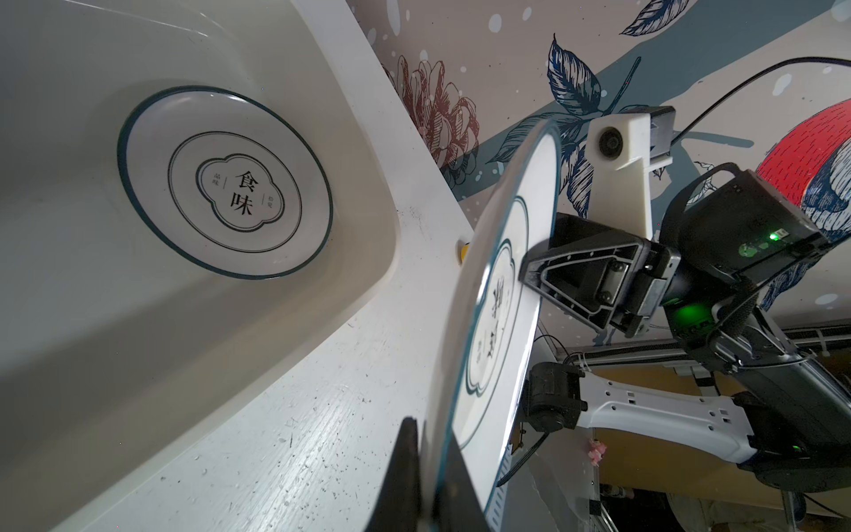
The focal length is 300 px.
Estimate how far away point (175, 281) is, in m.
0.24
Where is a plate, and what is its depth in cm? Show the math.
Position in the image: (223, 174)
Opposite edges: (174, 250), (276, 114)
Span in pixels = sqrt((276 - 174)^2 + (250 - 114)^2) = 170 px
Physical span: about 17.0 cm
Distance from the camera = focal length * physical span / span in pixels = 300 * 17.0 / 170 = 30.0 cm
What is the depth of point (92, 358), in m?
0.20
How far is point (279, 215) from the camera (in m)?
0.32
